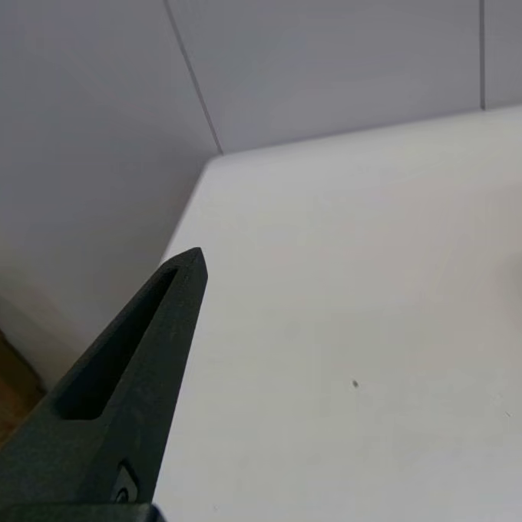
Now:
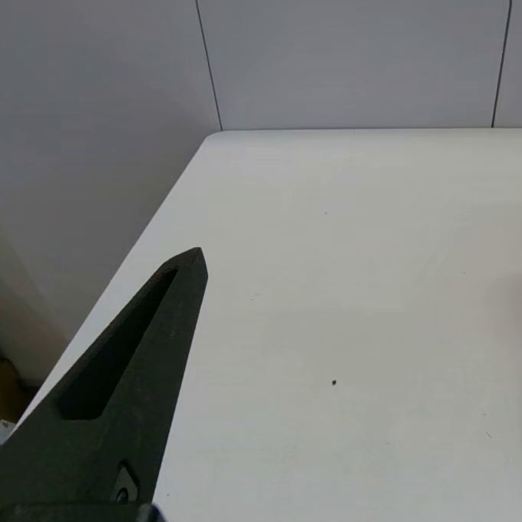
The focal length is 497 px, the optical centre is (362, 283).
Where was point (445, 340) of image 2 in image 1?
[457, 329]
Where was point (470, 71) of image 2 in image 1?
[452, 58]
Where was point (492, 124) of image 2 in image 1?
[483, 106]
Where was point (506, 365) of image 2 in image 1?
[518, 345]
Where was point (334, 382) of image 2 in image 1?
[354, 384]
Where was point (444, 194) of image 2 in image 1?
[442, 184]
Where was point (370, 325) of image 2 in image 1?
[383, 325]
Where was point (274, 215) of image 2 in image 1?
[280, 230]
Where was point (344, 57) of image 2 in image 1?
[326, 65]
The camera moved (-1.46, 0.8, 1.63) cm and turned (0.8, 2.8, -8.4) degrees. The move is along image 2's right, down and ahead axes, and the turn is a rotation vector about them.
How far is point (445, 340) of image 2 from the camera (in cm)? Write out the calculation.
Match in image 1: (457, 329)
Lens distortion: small
Without the rotation = (457, 329) rotated by (-0.8, -2.8, 8.4) degrees = (424, 347)
Disparity in x = 424 - 445 = -21 px
Pixels from centre = 424 - 362 = 62 px
Depth = (focal length × move right - pixels from centre × move ahead) / disparity = (497 × (-1.46) - 62 × 1.63) / (-21) = (-725.62 - 101.06) / (-21) = -826.68 / (-21) = 39.4 cm
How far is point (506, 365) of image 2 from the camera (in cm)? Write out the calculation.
Match in image 1: (518, 345)
Lens distortion: small
Without the rotation = (518, 345) rotated by (-0.8, -2.8, 8.4) degrees = (481, 371)
Disparity in x = 481 - 506 = -25 px
Pixels from centre = 481 - 362 = 119 px
Depth = (focal length × move right - pixels from centre × move ahead) / disparity = (497 × (-1.46) - 119 × 1.63) / (-25) = (-725.62 - 193.97) / (-25) = -919.59 / (-25) = 36.8 cm
